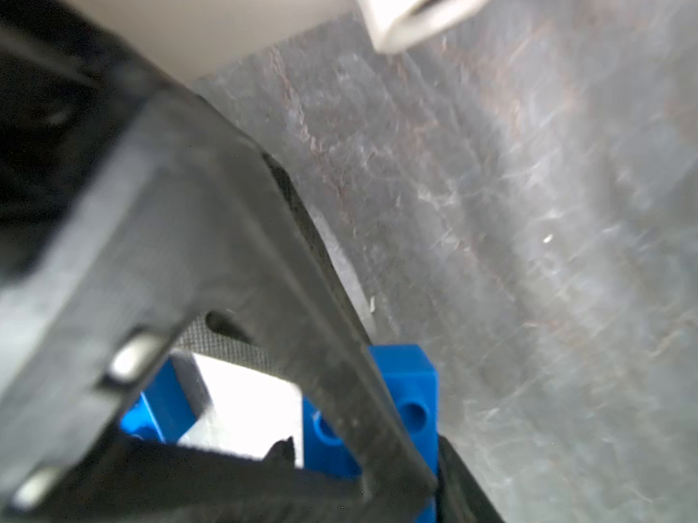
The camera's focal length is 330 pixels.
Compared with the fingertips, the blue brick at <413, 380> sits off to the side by 1cm right.
